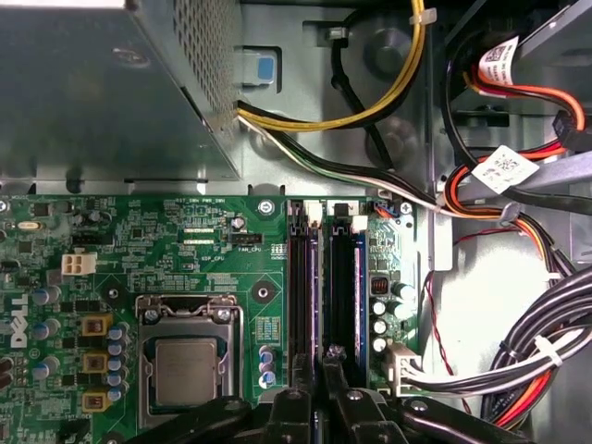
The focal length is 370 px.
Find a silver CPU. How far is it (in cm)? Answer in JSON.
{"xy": [191, 369], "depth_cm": 18.0}
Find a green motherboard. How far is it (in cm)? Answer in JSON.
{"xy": [140, 241], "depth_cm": 18.6}
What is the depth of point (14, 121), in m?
0.095
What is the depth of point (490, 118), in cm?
20.2
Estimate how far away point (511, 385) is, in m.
0.140
